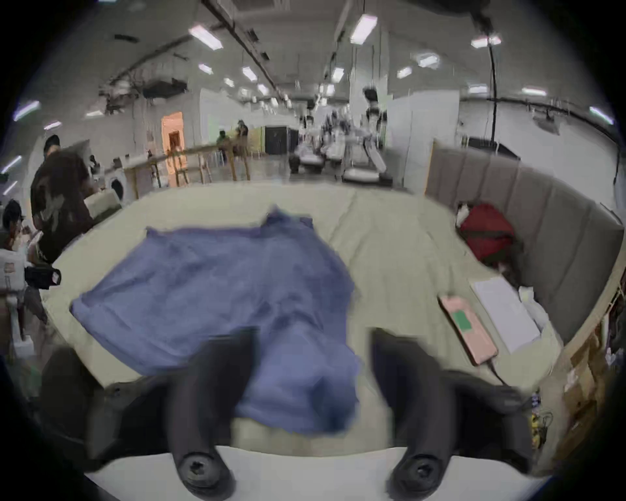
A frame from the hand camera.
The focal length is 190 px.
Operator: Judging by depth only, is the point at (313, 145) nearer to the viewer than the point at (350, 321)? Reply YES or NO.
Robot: NO
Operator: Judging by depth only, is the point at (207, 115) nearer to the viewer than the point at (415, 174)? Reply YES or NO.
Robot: NO
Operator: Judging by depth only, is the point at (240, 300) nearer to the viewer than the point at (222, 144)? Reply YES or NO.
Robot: YES
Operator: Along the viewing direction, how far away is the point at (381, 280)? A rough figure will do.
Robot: Depth: 37 centimetres.
